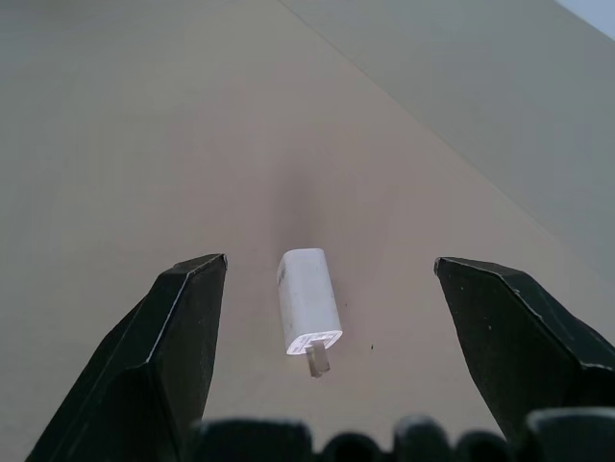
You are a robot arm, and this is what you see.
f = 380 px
i need the depth for the charger at <309, 301>
[meters] Tell me briefly.
The camera sees the charger at <309, 301> at a depth of 0.189 metres.

i need the depth for the metal prongs at <317, 358>
[meters] Tell me briefly.
The camera sees the metal prongs at <317, 358> at a depth of 0.195 metres.

i need the depth for the spot at pixel <310, 192>
[meters] Tell me briefly.
The camera sees the spot at pixel <310, 192> at a depth of 0.255 metres.

i need the depth for the spot at pixel <305, 264>
[meters] Tell me briefly.
The camera sees the spot at pixel <305, 264> at a depth of 0.199 metres.

i need the depth for the spot at pixel <318, 369>
[meters] Tell me briefly.
The camera sees the spot at pixel <318, 369> at a depth of 0.194 metres.

i need the depth for the spot at pixel <514, 379>
[meters] Tell me briefly.
The camera sees the spot at pixel <514, 379> at a depth of 0.069 metres.

